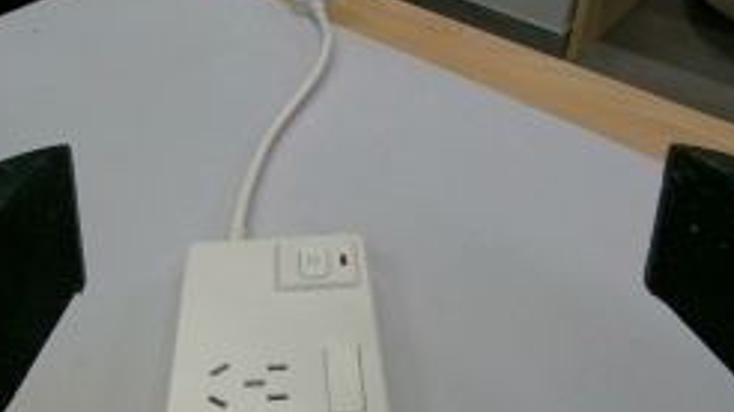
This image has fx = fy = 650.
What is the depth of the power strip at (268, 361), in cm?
26.2
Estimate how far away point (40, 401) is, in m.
0.277
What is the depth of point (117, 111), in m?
0.442
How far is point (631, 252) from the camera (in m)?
0.327
